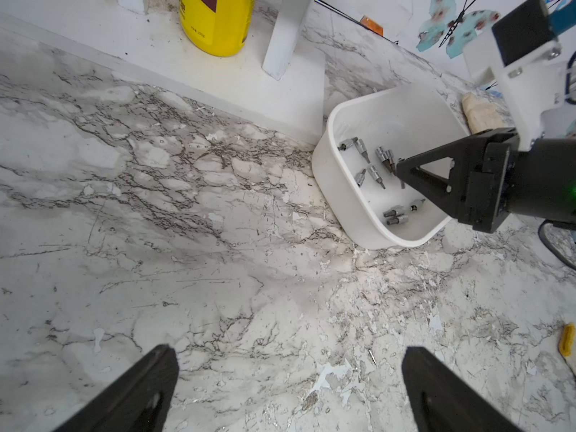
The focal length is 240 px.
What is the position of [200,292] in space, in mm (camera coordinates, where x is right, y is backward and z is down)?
(-77, -211, 63)

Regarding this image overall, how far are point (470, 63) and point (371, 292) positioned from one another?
0.712 ft

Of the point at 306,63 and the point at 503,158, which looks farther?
the point at 306,63

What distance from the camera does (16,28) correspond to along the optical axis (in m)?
0.217

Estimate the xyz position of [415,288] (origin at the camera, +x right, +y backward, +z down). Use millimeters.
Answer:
(162, -307, 87)

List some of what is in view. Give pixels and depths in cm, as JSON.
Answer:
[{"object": "yellow bottle", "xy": [216, 26], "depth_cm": 24.8}, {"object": "white storage box", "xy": [359, 231], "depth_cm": 26.0}]

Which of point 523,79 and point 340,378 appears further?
point 340,378

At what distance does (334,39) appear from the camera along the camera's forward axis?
418mm

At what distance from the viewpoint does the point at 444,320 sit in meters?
0.309

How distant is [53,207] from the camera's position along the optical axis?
19.0cm

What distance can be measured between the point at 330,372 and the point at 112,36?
37.4cm

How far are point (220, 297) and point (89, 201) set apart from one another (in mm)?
133

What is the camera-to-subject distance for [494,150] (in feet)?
0.557

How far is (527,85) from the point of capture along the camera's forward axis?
6.56 inches

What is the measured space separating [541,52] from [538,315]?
419mm

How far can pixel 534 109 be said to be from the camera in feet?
0.555

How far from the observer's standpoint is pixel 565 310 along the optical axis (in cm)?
42.3
